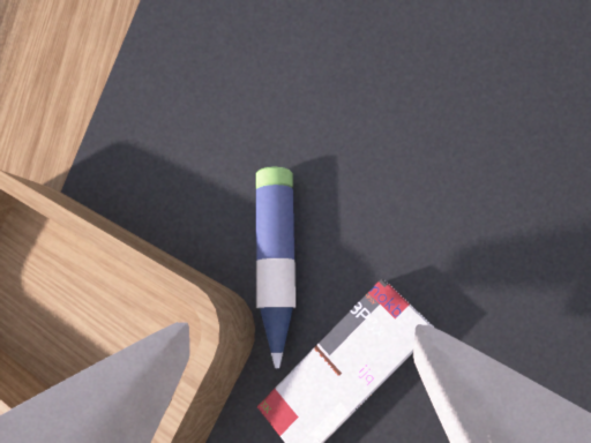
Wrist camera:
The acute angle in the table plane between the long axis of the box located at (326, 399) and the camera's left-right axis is 44 degrees.
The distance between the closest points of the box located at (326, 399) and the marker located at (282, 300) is 0.2 in.
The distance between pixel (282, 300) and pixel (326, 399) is 1.7 in.
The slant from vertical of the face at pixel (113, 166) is 90 degrees.
